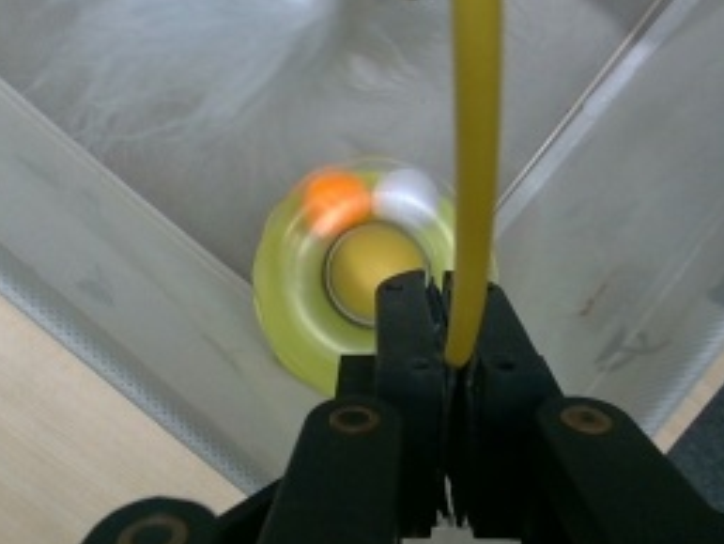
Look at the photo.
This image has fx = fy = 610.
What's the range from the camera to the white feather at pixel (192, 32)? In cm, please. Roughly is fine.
30

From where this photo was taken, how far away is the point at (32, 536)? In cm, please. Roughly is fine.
32

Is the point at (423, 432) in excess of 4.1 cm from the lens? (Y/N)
Y

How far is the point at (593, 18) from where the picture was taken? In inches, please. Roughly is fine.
12

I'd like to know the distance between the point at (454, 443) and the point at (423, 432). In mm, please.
8

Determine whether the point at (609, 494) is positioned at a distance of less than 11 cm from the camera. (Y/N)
Y

